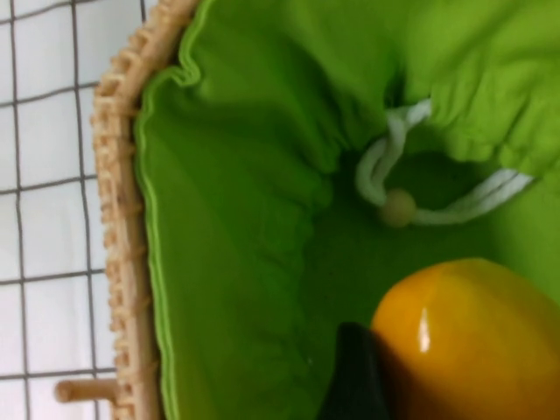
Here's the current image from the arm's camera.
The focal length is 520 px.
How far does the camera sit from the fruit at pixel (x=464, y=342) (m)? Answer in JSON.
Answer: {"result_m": 0.101}
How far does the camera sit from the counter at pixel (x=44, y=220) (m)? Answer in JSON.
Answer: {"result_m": 0.281}
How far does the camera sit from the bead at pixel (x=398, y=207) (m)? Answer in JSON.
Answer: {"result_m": 0.199}
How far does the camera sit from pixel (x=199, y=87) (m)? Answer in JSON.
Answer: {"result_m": 0.132}
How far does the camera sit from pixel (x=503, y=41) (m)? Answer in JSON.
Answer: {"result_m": 0.164}
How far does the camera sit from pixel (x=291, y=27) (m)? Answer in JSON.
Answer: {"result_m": 0.150}
